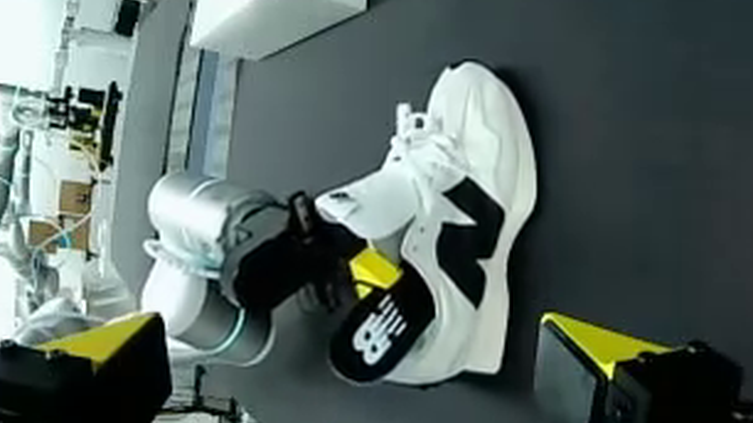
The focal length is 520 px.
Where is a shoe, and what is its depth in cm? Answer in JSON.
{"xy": [446, 207], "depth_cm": 40.5}
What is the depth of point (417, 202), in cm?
40.1
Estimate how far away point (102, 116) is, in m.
3.63
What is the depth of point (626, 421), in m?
0.07
